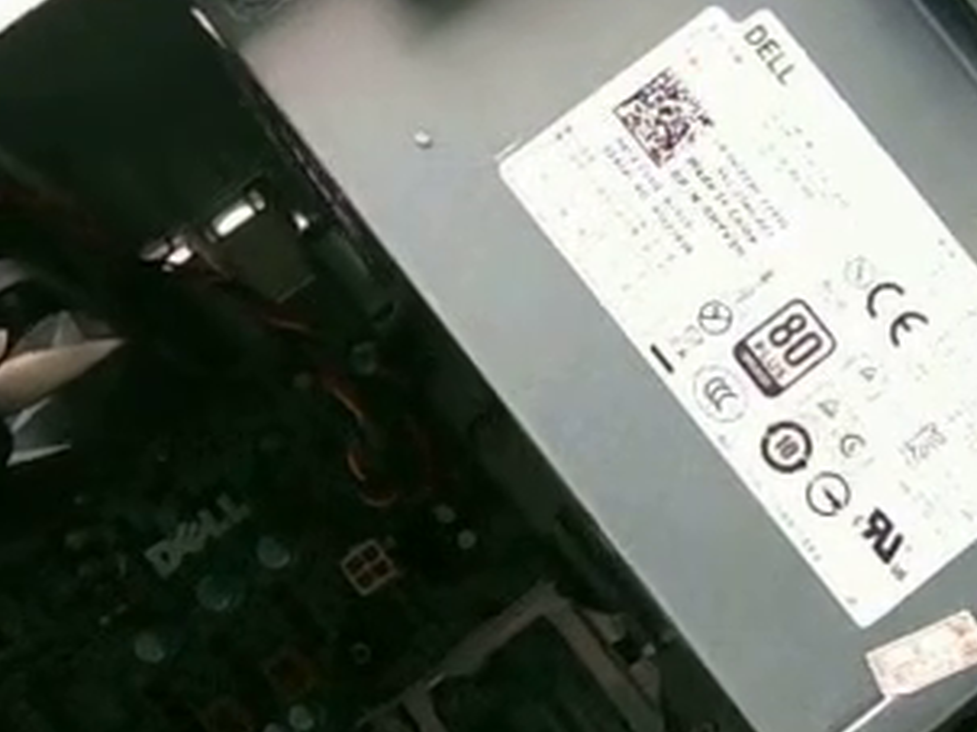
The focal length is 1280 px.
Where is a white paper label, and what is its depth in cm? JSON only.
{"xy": [733, 214], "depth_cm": 17.0}
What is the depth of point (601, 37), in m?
0.170
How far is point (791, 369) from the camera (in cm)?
16.9
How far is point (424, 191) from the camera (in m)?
0.168
